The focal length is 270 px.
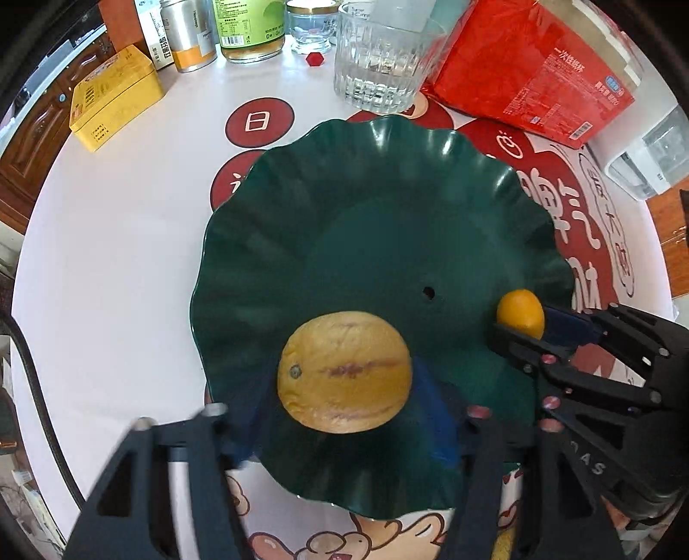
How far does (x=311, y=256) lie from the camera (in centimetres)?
14.0

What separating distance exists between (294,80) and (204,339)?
0.757 feet

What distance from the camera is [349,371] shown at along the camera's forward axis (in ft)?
0.27

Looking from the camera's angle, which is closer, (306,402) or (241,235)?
(306,402)

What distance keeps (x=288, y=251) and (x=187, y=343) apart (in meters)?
0.08

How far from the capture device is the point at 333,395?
0.08m

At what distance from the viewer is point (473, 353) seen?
5.52 inches

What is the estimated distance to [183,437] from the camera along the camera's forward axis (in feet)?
0.21

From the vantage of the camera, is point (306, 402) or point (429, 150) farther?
point (429, 150)

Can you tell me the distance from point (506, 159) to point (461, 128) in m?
0.05

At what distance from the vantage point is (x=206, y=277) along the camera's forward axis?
0.372 ft

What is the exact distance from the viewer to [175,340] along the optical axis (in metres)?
0.13

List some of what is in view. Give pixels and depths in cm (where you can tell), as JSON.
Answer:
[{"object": "yellow melon-like fruit", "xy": [343, 378], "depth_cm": 8.1}, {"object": "yellow tin", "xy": [114, 97]}, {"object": "dark green scalloped plate", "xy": [370, 206], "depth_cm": 15.0}, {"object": "ribbed glass", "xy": [379, 64]}]

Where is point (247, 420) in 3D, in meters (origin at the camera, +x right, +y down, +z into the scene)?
(-0.030, 0.041, 0.073)

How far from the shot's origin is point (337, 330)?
8.8cm

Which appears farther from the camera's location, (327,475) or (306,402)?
(327,475)

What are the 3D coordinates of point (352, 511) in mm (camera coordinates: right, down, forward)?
(5, 108, 97)

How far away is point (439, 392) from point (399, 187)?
0.399 ft
